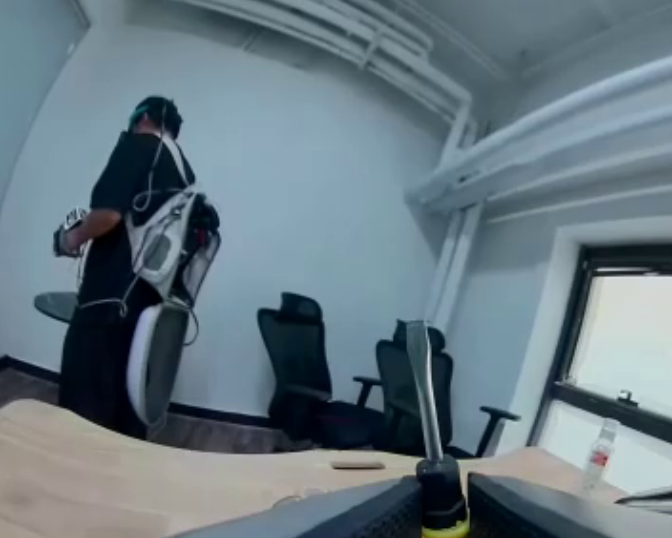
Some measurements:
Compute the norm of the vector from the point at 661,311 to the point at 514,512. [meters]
1.608 m or so.
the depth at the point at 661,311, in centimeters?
Somewhere near 78.5 cm.
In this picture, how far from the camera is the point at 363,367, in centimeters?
Somewhere near 209.4 cm.
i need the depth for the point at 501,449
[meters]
Its depth is about 1.132 m.
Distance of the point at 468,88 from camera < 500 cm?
yes
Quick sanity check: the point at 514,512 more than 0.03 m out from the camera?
yes
